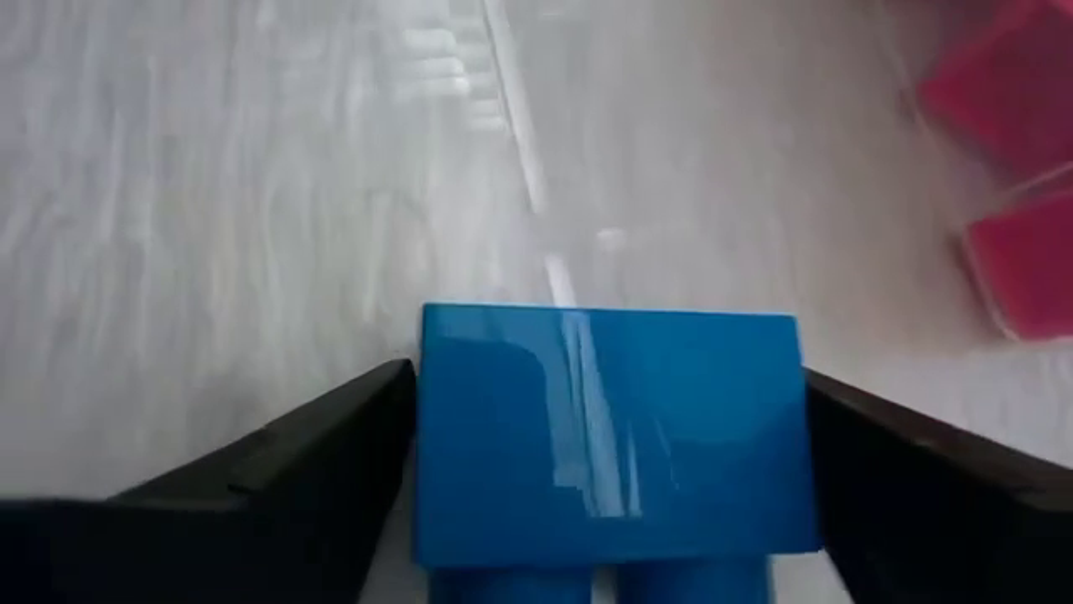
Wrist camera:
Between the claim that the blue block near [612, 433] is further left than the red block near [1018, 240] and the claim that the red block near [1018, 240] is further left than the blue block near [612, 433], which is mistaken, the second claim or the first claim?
the second claim
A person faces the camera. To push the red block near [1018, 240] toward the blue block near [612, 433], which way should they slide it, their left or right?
right
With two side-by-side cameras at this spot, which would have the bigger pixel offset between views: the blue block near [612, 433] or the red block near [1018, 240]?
the blue block
